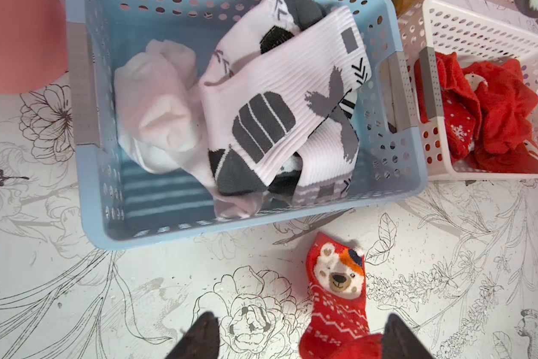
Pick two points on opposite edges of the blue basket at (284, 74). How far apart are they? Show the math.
Physical size ≈ 29.5 cm
Edge pixels: (71, 96), (405, 62)
Apparent size = √((405 - 71)² + (96 - 62)²) = 336 px
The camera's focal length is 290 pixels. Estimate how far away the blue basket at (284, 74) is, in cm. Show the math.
Depth = focal length · physical size / apparent size = 290 · 29.5 / 336 = 25.5 cm
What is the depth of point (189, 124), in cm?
22.7
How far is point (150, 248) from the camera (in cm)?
26.2
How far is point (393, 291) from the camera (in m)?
0.358
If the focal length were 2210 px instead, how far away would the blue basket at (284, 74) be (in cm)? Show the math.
Depth = focal length · physical size / apparent size = 2210 · 29.5 / 336 = 194.0 cm
